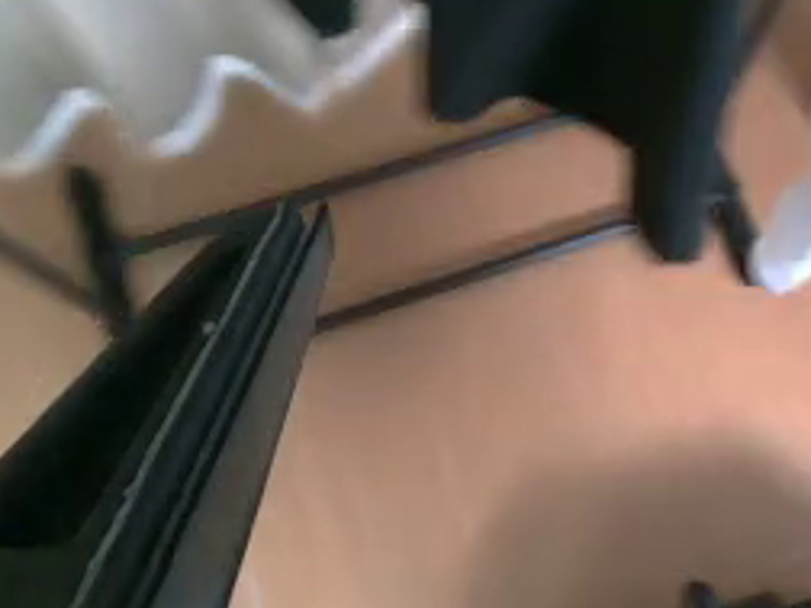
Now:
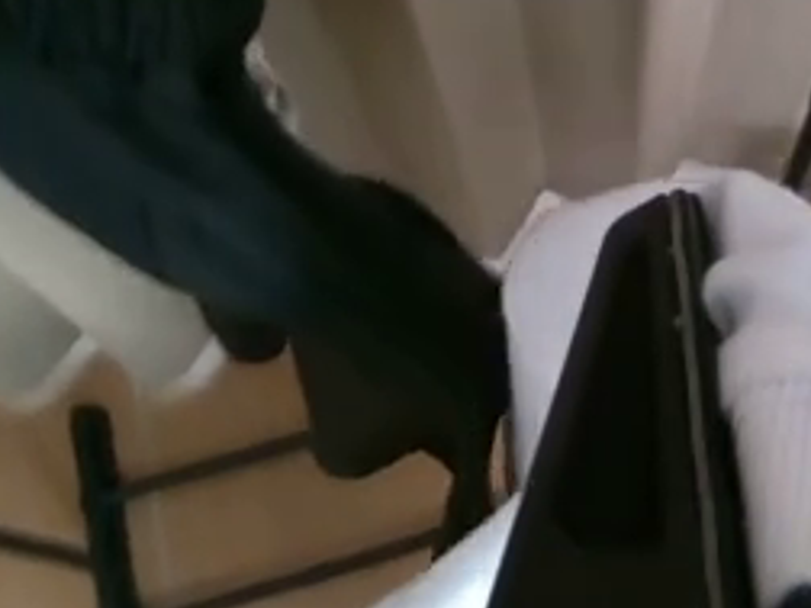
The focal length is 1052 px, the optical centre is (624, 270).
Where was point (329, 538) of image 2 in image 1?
[338, 291]
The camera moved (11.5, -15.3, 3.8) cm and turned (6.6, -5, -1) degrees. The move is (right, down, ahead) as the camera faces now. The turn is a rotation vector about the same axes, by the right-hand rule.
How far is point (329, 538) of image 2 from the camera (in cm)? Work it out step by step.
In image 1: (338, 291)
Lens distortion: small
Corrected for the turn = (338, 291) rotated by (-6.6, 5, 1) degrees = (431, 407)
Parallax in y = 407 - 538 = -131 px
Pixels from centre = 407 - 270 = 137 px
Depth = (focal length * move down - pixels from centre * move ahead) / parallax = (1052 * (-15.3) - 137 * 3.8) / (-131) = (-16095.6 - 520.6) / (-131) = -16616.2 / (-131) = 126.8 cm
